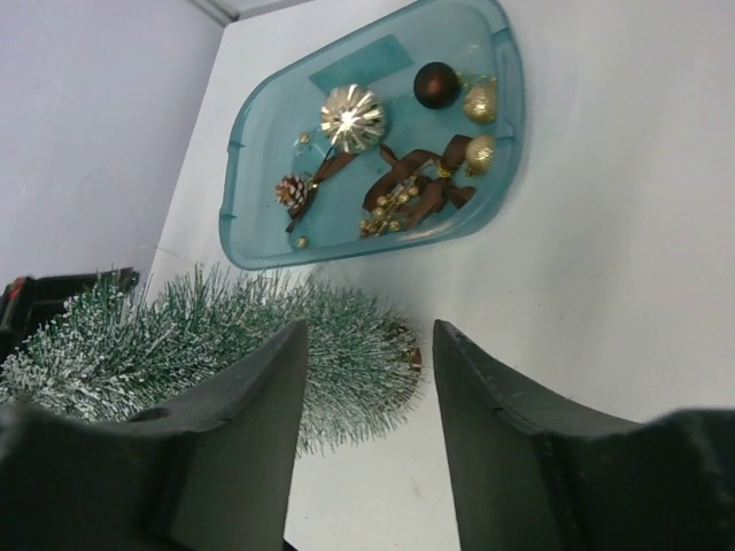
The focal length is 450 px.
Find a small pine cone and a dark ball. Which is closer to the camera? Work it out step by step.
Small pine cone: at (292, 189), depth ~ 56.0 cm
Dark ball: at (438, 86), depth ~ 45.9 cm
Compare the depths: 45.9 < 56.0
Closer: dark ball
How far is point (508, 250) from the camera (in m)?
0.419
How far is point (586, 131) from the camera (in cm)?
39.9
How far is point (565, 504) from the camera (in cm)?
5.4
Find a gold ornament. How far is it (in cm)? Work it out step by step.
Position in the image: (480, 149)
Edges: (480, 136), (480, 173)
Size in the image = 173 - 136 = 37 px
Physical size ~ 3.5 cm
Distance = focal length * physical size / size in the image = 450 * 3.5 / 37 = 42.6 cm
